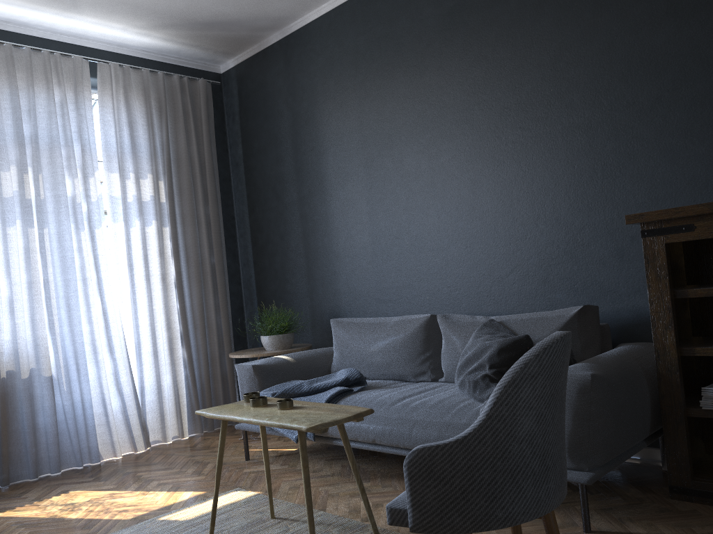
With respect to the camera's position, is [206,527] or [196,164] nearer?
[206,527]

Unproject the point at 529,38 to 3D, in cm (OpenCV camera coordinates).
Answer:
(92, -127, 328)

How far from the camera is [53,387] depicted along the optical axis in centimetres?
395

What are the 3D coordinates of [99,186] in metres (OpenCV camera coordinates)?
(-1.80, -0.63, 4.33)

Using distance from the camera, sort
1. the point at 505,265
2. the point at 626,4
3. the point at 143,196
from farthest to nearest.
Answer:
the point at 143,196 → the point at 505,265 → the point at 626,4

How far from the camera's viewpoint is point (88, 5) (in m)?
4.03

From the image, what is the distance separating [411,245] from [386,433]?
1.44 meters

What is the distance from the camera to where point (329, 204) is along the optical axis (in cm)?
446

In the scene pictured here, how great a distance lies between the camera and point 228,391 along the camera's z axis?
4.90 metres

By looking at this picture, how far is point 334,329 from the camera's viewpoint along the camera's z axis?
3991mm

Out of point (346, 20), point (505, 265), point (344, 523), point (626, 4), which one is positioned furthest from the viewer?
point (346, 20)

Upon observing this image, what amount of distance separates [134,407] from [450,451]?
3325mm

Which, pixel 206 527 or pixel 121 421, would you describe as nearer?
pixel 206 527

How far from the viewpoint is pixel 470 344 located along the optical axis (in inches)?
118

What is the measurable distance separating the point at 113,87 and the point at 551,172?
10.2ft

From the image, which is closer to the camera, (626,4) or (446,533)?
(446,533)

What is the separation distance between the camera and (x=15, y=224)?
3.90 metres

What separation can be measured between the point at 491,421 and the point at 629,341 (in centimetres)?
179

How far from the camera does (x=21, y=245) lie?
155 inches

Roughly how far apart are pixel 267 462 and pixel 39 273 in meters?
2.24

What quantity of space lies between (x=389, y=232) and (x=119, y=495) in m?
2.23

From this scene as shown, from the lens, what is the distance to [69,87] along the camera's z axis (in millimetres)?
4256

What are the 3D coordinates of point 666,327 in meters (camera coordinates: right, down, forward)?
(1.25, 0.20, 2.48)
